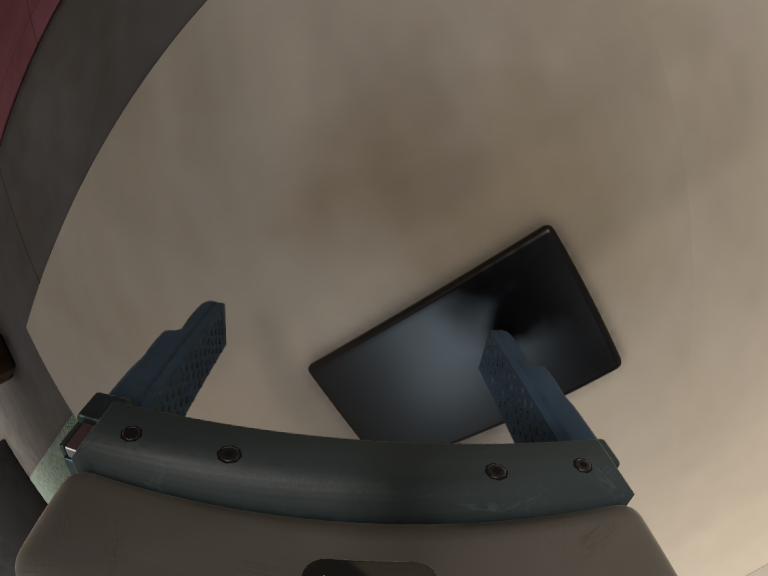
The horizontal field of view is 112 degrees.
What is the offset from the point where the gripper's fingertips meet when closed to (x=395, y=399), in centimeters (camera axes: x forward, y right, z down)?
(4.0, 1.8, 3.8)

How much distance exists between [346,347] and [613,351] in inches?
5.27

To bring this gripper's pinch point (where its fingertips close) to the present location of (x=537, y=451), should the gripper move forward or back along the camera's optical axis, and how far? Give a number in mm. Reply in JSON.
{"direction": "back", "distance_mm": 88}

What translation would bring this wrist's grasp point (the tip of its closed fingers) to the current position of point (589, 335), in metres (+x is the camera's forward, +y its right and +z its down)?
(0.001, 0.106, 0.001)

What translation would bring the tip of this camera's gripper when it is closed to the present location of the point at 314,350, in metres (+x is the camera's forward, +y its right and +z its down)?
(0.056, -0.028, 0.014)

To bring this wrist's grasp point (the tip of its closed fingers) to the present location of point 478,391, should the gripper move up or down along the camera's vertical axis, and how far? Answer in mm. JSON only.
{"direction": "down", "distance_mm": 30}

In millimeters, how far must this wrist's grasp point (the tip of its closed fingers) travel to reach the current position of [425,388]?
55

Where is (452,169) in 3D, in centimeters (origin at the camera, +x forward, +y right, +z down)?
(16.9, 3.1, -5.3)

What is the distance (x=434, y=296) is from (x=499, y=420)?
0.074m

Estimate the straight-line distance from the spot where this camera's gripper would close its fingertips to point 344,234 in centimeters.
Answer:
5.7

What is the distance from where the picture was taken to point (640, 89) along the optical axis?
0.132 meters

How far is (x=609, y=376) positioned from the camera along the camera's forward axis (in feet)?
0.567

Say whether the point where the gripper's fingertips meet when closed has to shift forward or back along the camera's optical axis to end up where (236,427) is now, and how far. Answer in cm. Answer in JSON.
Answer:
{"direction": "back", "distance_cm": 9.2}

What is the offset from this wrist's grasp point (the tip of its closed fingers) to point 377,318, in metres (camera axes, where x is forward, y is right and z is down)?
(0.039, 0.008, -0.005)

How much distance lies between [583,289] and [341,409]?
0.469ft

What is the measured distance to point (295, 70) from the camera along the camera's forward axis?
175mm

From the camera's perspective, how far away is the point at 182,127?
8.03 inches

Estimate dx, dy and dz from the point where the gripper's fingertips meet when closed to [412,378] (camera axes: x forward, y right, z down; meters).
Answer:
(0.034, 0.026, 0.025)

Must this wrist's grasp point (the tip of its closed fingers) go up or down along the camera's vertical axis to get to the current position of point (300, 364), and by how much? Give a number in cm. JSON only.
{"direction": "down", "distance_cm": 2.4}

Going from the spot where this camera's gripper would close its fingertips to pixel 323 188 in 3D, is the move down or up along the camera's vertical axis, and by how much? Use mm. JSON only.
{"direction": "up", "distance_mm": 70}
